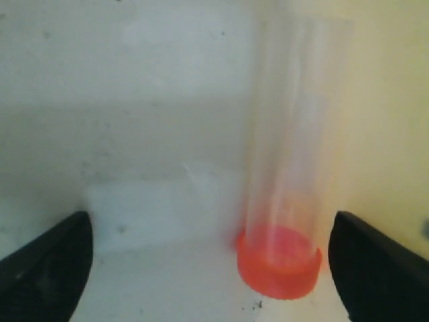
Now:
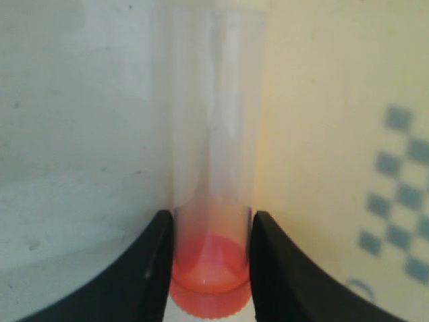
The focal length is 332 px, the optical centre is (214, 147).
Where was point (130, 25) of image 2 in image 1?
[232, 51]
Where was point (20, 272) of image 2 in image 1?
[117, 247]
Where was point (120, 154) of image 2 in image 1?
[208, 157]
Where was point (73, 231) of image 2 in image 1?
[162, 218]
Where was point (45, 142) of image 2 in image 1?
[153, 141]
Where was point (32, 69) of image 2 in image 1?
[153, 83]
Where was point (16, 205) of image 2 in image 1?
[124, 191]
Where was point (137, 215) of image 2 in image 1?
[214, 210]
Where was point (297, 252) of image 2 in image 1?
on the gripper
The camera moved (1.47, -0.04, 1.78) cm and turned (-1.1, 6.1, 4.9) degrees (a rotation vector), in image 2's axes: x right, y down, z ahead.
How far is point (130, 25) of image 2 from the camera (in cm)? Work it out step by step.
In image 1: (232, 51)
Lens distortion: small
Corrected for the turn = (232, 51) rotated by (1.1, -6.1, -4.9) degrees = (188, 44)
Disparity in x = 188 - 130 = 58 px
Pixels from centre = 188 - 214 = -26 px
Depth = (focal length · move right - pixels from centre · move ahead) / disparity = (332 · 1.47 - (-26) · 1.78) / 58 = (488.04 - (-46.28)) / 58 = 534.32 / 58 = 9.2 cm
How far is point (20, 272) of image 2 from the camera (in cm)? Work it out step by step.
In image 1: (117, 247)
Lens distortion: small
Corrected for the turn = (117, 247) rotated by (1.1, -6.1, -4.9) degrees = (87, 253)
Disparity in x = 87 - 20 = 67 px
Pixels from centre = 87 - 214 = -127 px
Depth = (focal length · move right - pixels from centre · move ahead) / disparity = (332 · 1.47 - (-127) · 1.78) / 67 = (488.04 - (-226.06)) / 67 = 714.1 / 67 = 10.7 cm
